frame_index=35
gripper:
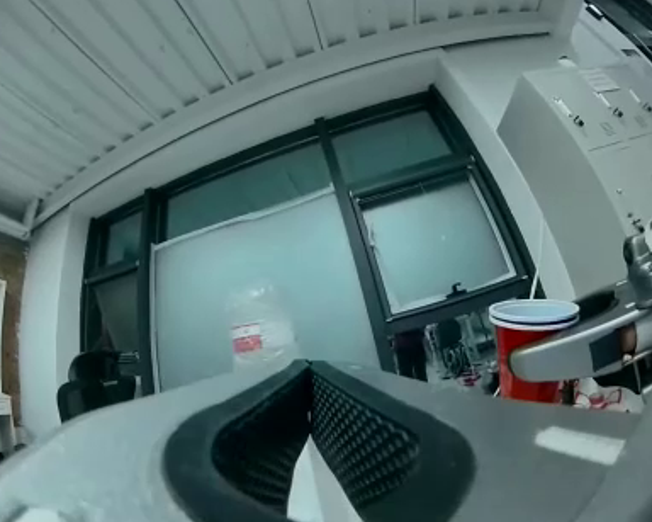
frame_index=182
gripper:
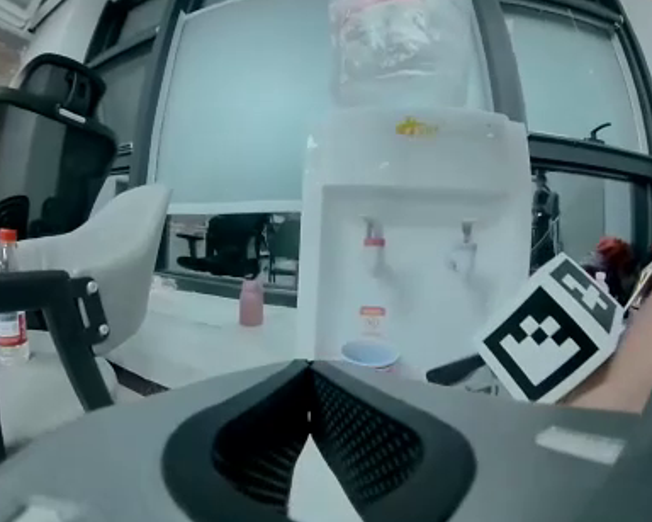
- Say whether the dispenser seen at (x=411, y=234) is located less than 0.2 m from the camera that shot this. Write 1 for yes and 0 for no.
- 0
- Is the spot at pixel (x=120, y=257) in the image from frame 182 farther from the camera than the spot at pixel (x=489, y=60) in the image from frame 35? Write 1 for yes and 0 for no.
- 0
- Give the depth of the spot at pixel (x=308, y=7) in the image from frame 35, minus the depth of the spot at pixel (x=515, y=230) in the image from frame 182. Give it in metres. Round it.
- 0.8 m
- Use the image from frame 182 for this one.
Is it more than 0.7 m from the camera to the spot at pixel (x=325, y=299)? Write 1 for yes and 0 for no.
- 0
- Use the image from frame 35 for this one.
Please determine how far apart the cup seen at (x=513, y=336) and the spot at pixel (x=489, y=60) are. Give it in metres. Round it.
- 2.0 m
